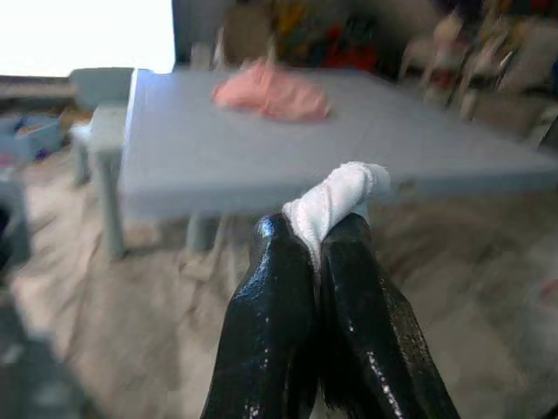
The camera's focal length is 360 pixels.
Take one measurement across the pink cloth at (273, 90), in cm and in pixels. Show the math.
True size: about 22.2 cm
Endpoints: (227, 81), (328, 102)
Size in pixels = sqrt((328 - 227)^2 + (102 - 81)^2) = 103 px
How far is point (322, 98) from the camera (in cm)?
70.4
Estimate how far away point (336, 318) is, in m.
0.061
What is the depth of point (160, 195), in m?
0.403
